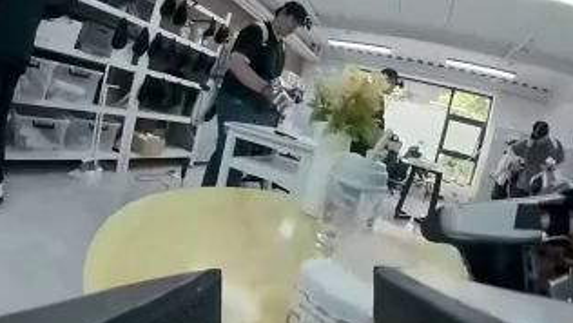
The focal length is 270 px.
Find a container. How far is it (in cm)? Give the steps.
Position in the image: (356, 187)
Edges: (326, 197), (378, 211)
Span in pixels = √((378 − 326)² + (211 − 197)²) = 54 px
True span ≈ 8.6 cm
Distance = focal length × true span / span in pixels = 270 × 8.6 / 54 = 43.0 cm
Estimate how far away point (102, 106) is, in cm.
199.1
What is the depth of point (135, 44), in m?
2.175
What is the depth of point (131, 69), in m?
2.237
